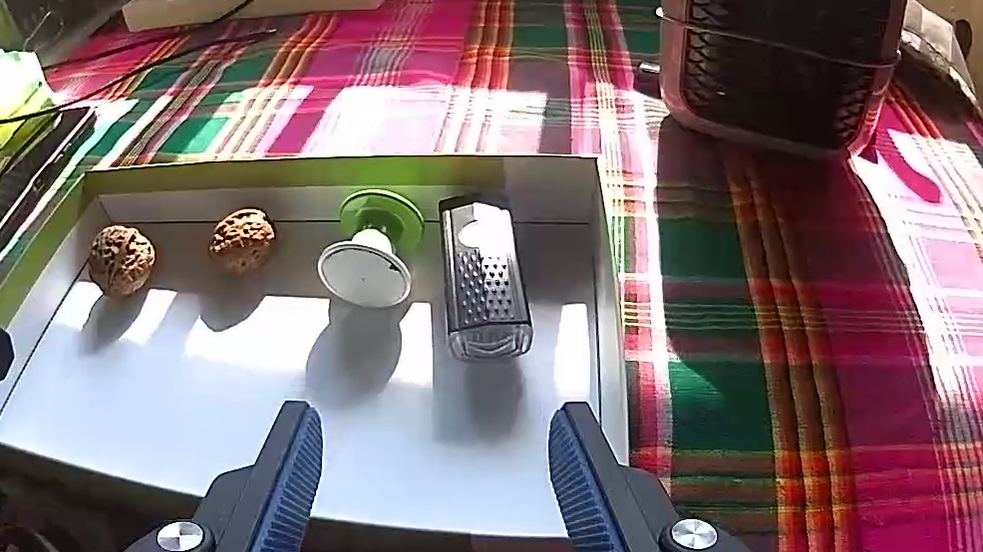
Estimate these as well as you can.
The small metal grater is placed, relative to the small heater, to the left in this shot.
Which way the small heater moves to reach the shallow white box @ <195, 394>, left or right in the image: left.
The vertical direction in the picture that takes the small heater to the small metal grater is down.
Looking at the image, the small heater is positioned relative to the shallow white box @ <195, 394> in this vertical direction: up.
